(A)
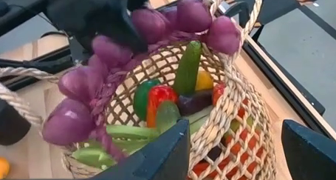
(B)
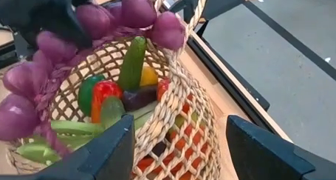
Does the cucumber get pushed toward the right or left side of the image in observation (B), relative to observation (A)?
left
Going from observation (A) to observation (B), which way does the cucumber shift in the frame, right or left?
left
